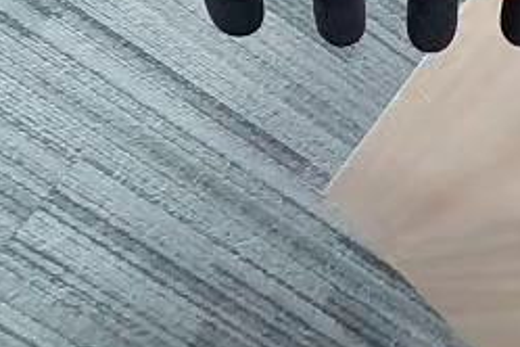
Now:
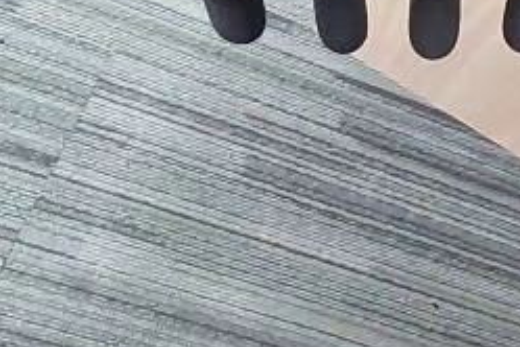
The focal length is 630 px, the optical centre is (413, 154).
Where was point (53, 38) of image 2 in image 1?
[14, 128]
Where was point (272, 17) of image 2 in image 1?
[283, 150]
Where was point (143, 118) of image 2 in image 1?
[90, 249]
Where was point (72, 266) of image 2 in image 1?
out of view
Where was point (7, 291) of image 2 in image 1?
out of view
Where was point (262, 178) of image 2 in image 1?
out of view
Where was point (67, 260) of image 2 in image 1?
out of view
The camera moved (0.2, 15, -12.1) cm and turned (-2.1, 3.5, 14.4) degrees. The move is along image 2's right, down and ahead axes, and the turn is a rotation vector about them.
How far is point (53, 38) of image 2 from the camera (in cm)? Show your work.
Same point in image 1: (14, 128)
Lens distortion: small
Corrected for the turn = (14, 128) rotated by (2.1, -3.5, -14.4) degrees = (-38, 213)
Parallax in y = 213 - 38 = 175 px
Pixels from centre = 213 - 154 = 59 px
Depth = (focal length * move down - pixels from centre * move ahead) / parallax = (630 * 15 - 59 * (-12.1)) / 175 = (9450 - (-713.9)) / 175 = 10163.9 / 175 = 58.1 cm
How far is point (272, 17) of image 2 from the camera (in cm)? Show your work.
Same point in image 1: (283, 150)
Lens distortion: small
Corrected for the turn = (283, 150) rotated by (2.1, -3.5, -14.4) degrees = (243, 165)
Parallax in y = 165 - 17 = 148 px
Pixels from centre = 165 - 154 = 11 px
Depth = (focal length * move down - pixels from centre * move ahead) / parallax = (630 * 15 - 11 * (-12.1)) / 148 = (9450 - (-133.1)) / 148 = 9583.1 / 148 = 64.8 cm
